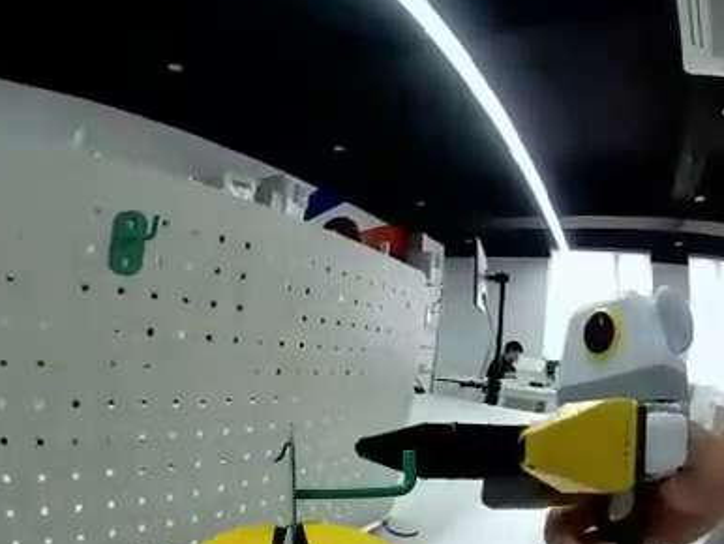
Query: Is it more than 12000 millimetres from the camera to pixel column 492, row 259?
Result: No.
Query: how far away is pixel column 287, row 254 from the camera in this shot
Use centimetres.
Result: 35.6 centimetres.
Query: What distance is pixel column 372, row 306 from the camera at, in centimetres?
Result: 46.5 centimetres.
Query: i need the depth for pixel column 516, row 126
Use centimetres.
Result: 270.3 centimetres.
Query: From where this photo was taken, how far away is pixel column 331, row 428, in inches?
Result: 15.8 inches.
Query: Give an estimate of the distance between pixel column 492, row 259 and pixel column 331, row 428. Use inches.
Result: 237.3 inches.
